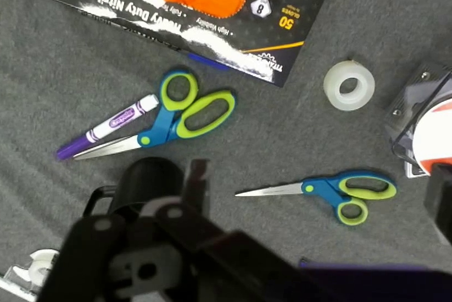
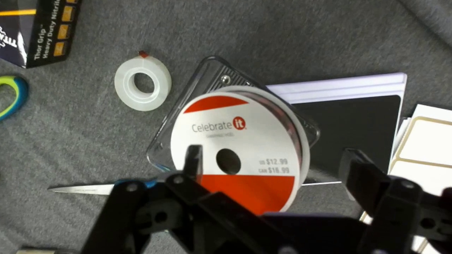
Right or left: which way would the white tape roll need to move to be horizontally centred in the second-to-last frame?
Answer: left
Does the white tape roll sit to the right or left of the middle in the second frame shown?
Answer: left
